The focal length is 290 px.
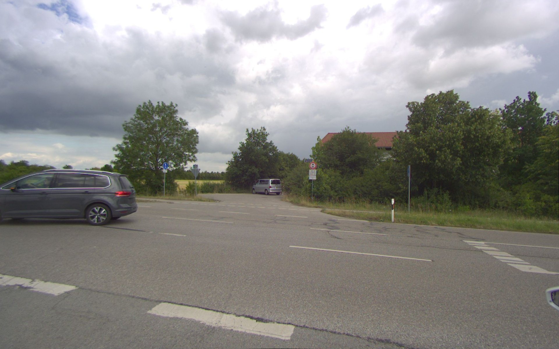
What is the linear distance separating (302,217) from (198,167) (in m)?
14.3

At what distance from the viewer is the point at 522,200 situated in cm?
1824

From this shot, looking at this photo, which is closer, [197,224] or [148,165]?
[197,224]

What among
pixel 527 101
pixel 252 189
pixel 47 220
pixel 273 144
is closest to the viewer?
pixel 47 220

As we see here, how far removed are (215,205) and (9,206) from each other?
31.0ft

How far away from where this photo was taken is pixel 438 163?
1868 centimetres

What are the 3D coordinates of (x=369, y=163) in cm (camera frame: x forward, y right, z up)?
(2845, 869, 127)

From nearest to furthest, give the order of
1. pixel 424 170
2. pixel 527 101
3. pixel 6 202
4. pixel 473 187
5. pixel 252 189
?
pixel 6 202 → pixel 424 170 → pixel 473 187 → pixel 527 101 → pixel 252 189

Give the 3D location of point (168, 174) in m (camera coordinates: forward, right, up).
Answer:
(26.50, -10.44, 0.23)

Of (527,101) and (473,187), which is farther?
(527,101)

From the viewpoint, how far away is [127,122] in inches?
1029

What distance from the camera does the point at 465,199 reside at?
73.3ft

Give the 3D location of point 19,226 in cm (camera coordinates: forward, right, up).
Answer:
(773, -706, -130)

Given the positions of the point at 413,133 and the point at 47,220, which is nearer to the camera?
the point at 47,220

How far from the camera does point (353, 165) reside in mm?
28757

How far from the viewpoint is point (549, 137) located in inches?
731

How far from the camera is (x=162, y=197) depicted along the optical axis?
2179 centimetres

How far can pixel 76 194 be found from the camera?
8.66 meters

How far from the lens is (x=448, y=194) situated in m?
22.0

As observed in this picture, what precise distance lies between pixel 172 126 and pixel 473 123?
78.7ft

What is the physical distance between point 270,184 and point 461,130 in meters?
21.3

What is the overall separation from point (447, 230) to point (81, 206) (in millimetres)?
11985

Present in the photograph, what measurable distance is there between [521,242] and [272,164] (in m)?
36.1
